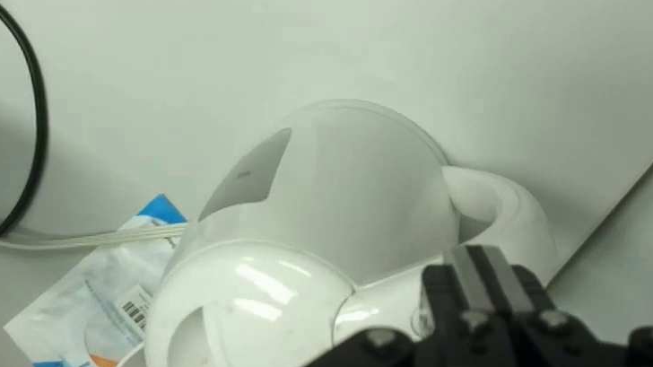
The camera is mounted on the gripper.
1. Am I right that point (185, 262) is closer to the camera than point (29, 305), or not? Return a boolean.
true
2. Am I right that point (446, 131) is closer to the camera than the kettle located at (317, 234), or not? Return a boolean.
false
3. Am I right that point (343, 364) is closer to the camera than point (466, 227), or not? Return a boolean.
true
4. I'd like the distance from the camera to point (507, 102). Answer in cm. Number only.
44.7
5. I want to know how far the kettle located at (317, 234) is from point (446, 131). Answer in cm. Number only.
21.8
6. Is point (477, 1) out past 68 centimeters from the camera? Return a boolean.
false
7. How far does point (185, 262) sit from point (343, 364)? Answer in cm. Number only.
17.5
